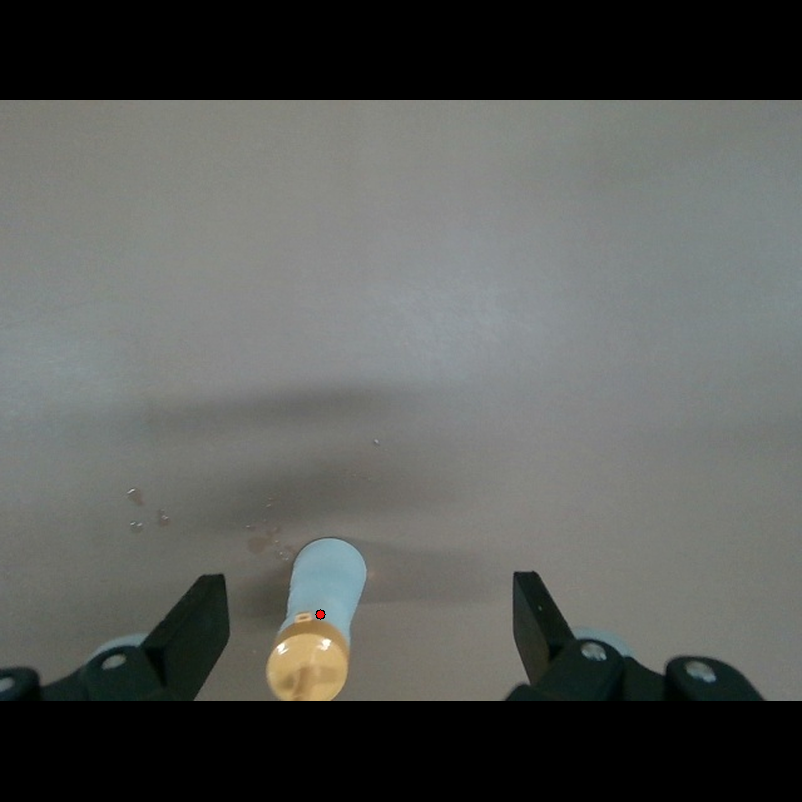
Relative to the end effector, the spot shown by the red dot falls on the left.
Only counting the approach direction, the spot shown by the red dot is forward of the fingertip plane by 174 millimetres.
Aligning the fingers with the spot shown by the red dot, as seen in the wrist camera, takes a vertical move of 114 millimetres down.
